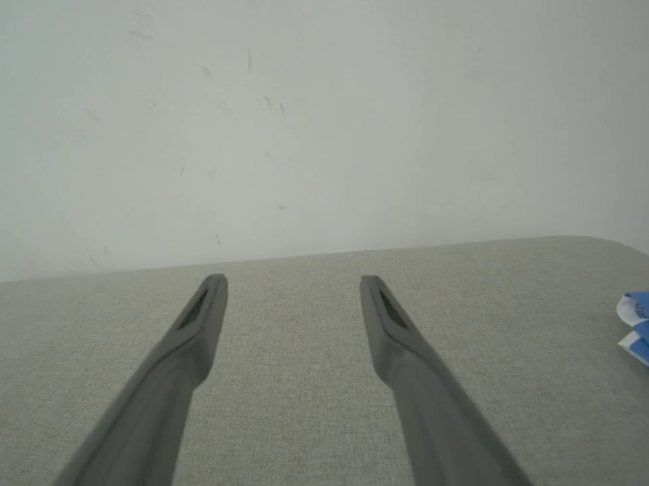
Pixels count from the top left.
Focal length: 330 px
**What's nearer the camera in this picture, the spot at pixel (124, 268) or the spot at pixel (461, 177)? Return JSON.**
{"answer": "spot at pixel (461, 177)"}

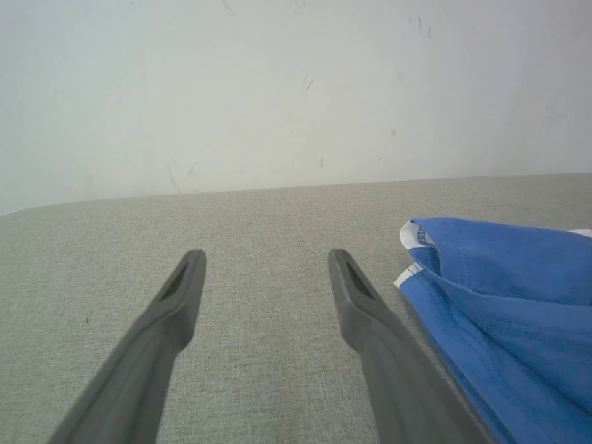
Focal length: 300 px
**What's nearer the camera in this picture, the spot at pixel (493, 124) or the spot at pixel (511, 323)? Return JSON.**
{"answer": "spot at pixel (511, 323)"}

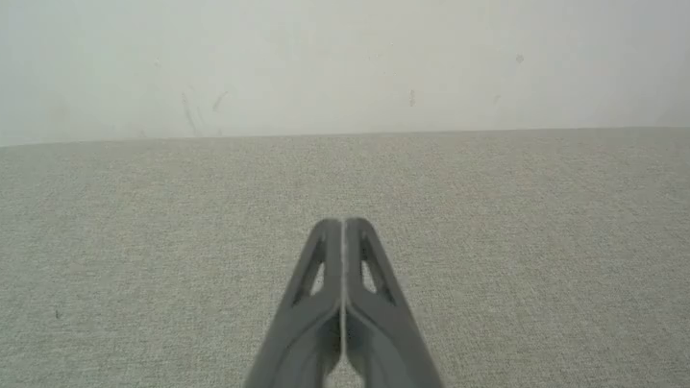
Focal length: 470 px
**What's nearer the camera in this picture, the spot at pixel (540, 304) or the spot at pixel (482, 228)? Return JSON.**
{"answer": "spot at pixel (540, 304)"}

